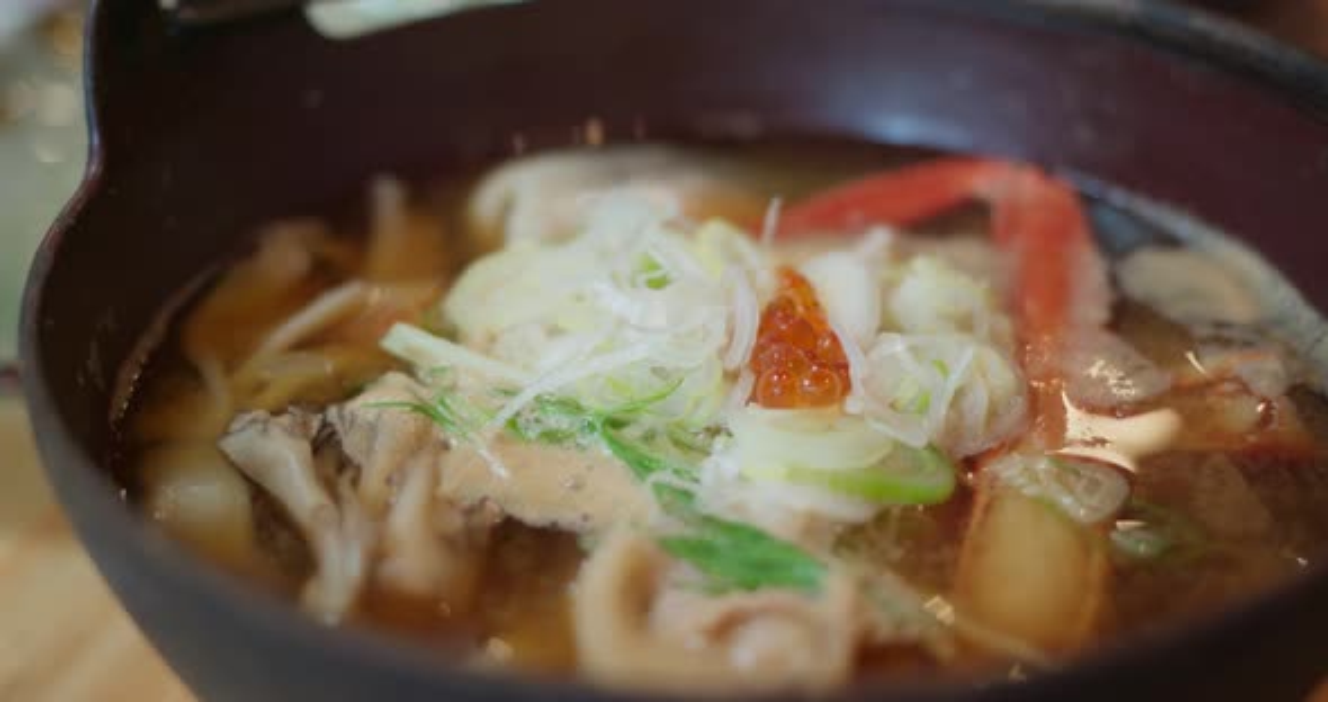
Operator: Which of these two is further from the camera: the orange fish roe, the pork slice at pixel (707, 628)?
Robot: the orange fish roe
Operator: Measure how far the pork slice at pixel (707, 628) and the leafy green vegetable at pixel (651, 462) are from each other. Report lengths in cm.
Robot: 3.6 centimeters
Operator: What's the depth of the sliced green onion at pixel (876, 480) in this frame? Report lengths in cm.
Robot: 25.2 centimeters
